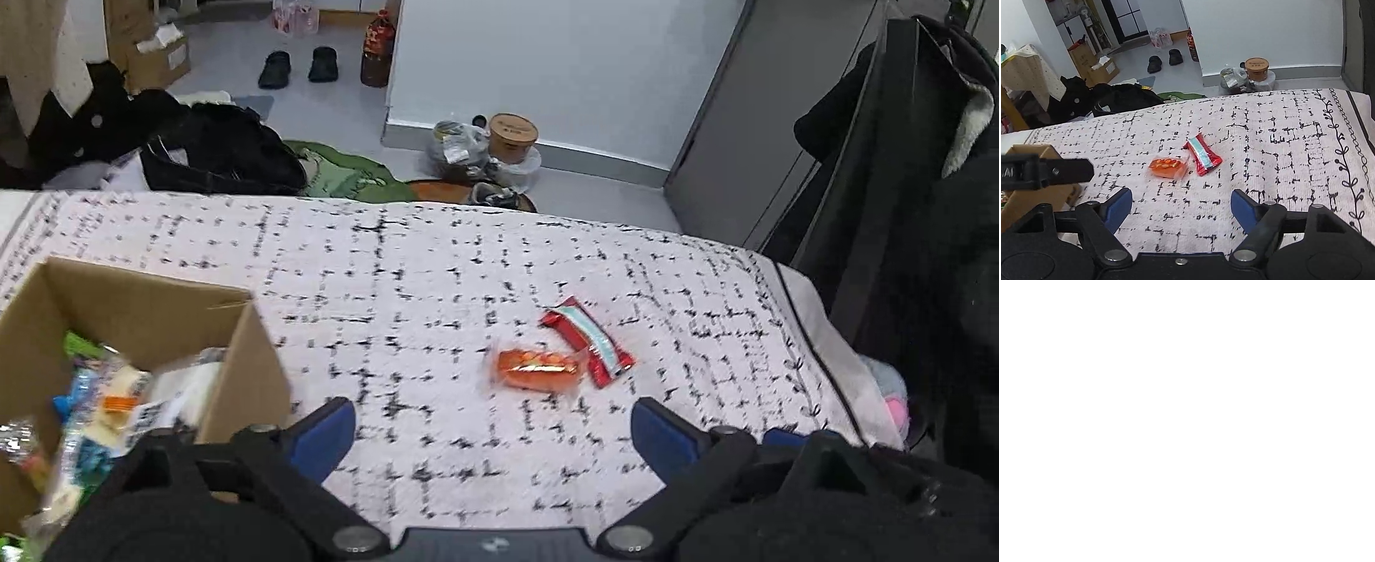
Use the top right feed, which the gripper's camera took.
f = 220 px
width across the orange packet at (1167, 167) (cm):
3
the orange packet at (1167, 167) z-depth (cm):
28
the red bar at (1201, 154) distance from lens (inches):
11
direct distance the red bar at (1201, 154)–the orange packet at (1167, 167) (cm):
5
